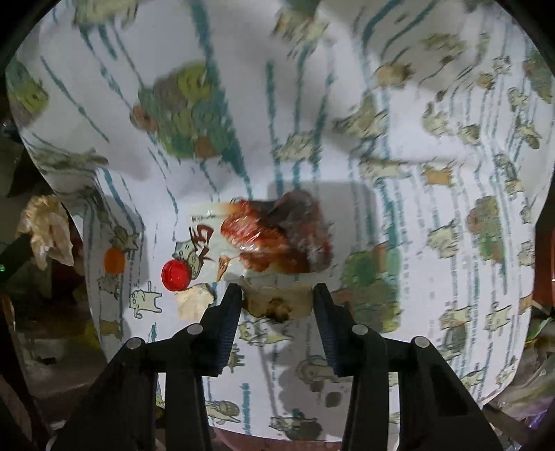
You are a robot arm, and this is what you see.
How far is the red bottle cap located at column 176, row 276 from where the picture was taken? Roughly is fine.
About 179 mm from the camera.

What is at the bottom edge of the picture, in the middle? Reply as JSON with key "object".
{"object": "black gripper fingers"}

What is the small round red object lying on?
It is lying on a white cloth printed with dinosaurs and trees.

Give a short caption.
Gripper over scraps on dinosaur-print cloth

